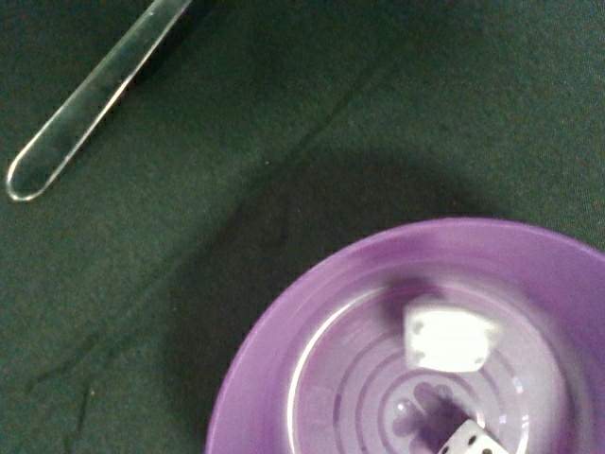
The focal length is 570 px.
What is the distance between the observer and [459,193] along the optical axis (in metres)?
0.18

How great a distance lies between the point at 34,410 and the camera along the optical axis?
180 mm

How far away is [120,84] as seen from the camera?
0.18 m

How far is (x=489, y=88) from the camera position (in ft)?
0.58

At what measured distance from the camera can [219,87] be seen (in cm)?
17.8

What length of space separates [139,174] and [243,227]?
0.119 ft

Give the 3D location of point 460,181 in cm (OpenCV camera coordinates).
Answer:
(4.8, -1.4, 17.6)

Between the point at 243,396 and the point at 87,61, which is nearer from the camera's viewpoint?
the point at 243,396

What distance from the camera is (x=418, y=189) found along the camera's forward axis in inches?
6.94

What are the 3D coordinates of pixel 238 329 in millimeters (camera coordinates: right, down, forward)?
(-20, 31, 178)

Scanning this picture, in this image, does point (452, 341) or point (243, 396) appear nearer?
point (243, 396)

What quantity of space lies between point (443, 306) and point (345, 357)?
3.3 cm

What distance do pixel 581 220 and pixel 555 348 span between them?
1.54 inches

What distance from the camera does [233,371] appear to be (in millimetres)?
129

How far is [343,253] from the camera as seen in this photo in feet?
0.42

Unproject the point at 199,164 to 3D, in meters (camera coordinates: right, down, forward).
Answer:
(-0.032, -0.020, 0.178)

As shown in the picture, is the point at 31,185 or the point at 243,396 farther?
the point at 31,185

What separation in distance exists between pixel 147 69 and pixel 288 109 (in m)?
0.04

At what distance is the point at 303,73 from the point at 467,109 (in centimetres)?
5.1

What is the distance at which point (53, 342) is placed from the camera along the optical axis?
0.589 ft

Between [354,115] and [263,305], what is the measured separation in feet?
0.21
